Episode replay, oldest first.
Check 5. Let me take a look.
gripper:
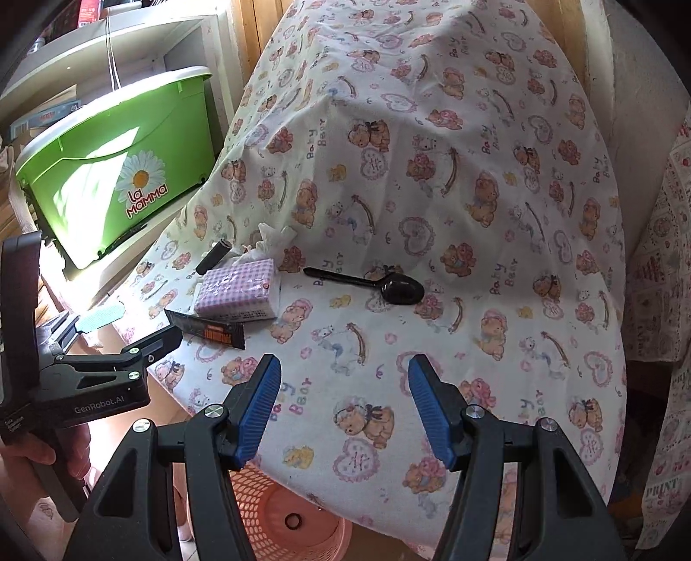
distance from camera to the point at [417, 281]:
229 millimeters.
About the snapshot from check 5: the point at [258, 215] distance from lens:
283 millimeters.
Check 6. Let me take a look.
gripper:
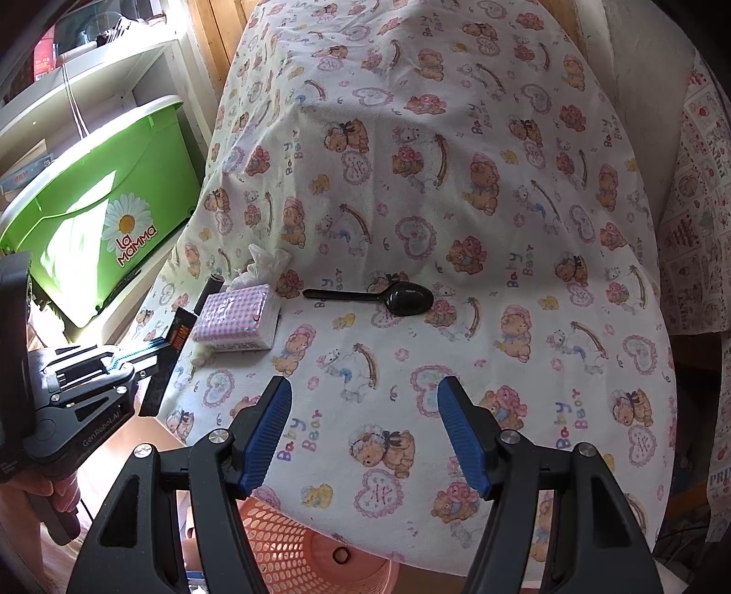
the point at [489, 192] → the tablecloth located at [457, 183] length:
25 millimeters.
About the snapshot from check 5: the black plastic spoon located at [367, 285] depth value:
238 millimeters.
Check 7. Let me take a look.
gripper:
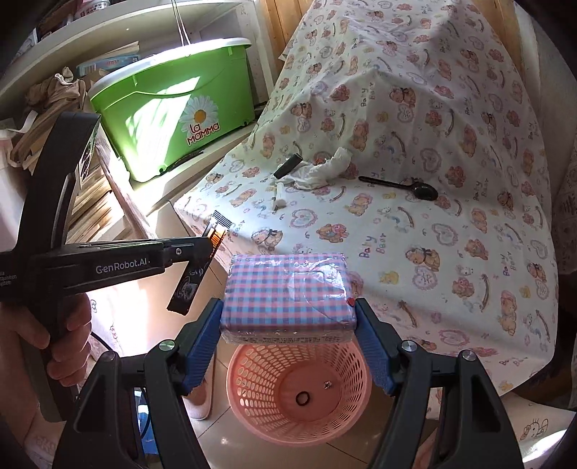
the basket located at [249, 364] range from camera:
388 millimeters.
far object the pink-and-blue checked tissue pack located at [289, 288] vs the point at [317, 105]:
The point at [317, 105].
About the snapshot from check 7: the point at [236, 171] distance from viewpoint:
392 millimeters.
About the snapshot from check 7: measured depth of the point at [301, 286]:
120 millimeters.
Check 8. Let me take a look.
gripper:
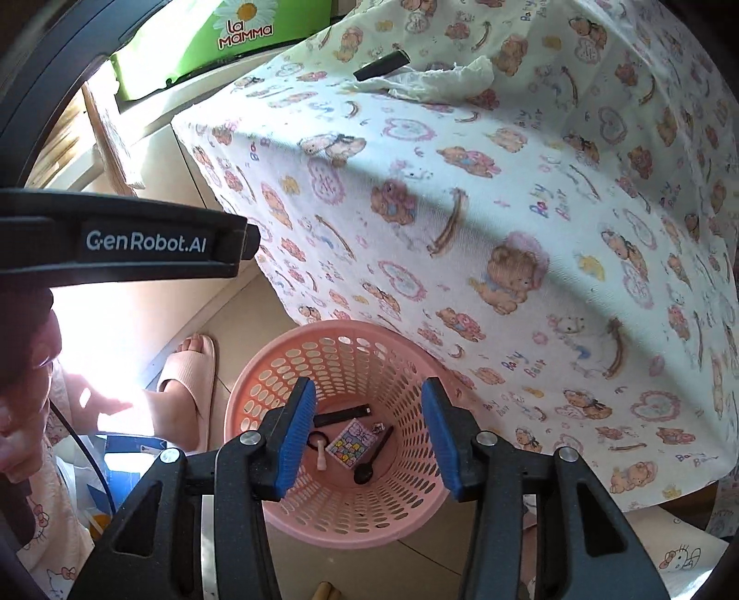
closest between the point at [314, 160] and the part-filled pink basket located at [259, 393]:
The point at [314, 160].
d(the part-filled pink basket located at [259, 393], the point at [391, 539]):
218 millimeters.
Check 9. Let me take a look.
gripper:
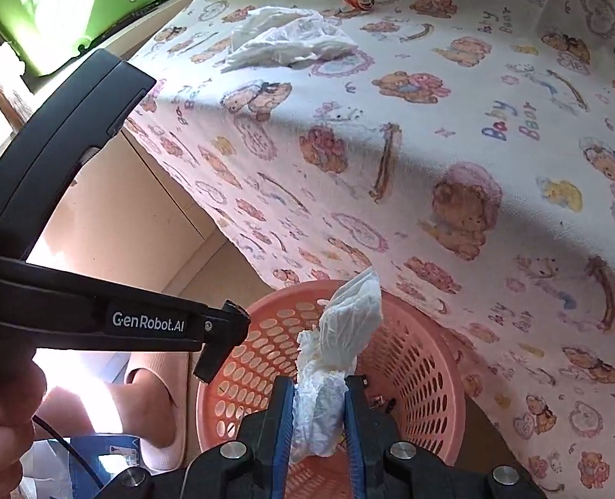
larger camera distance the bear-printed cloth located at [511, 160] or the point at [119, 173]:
The point at [119, 173].
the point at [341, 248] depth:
239 millimeters.
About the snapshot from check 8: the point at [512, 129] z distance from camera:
163 millimeters.
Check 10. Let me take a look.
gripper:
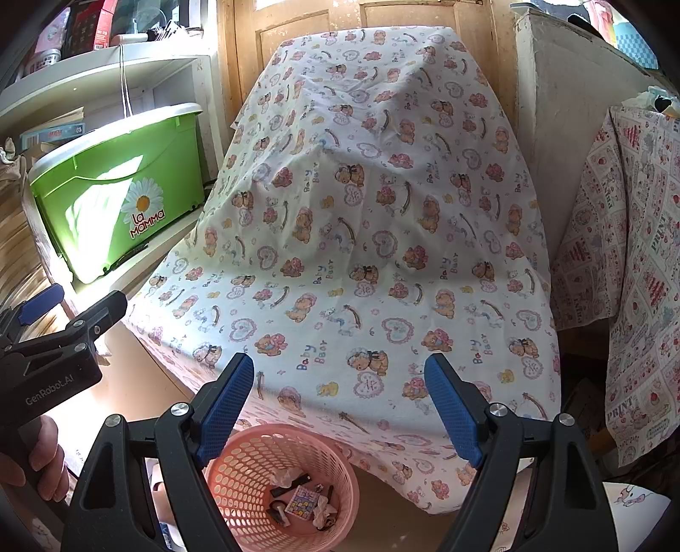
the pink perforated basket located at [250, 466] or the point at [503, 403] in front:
The point at [503, 403].
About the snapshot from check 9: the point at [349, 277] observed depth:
314 millimeters.
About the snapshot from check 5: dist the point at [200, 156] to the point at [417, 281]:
540 millimeters.
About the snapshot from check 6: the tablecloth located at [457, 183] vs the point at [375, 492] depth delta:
57 millimeters.
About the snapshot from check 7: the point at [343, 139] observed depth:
308 millimeters.
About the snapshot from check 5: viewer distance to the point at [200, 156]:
470 millimeters.
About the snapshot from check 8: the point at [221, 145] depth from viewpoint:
167 millimeters.
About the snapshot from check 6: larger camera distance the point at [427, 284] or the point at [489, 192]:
The point at [427, 284].
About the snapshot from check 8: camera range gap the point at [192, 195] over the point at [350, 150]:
219 millimeters.
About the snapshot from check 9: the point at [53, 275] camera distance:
66 millimeters.
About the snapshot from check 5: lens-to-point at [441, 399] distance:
81 millimeters.
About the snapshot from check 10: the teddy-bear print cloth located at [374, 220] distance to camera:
326 millimeters.
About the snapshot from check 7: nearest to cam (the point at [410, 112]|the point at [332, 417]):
The point at [410, 112].
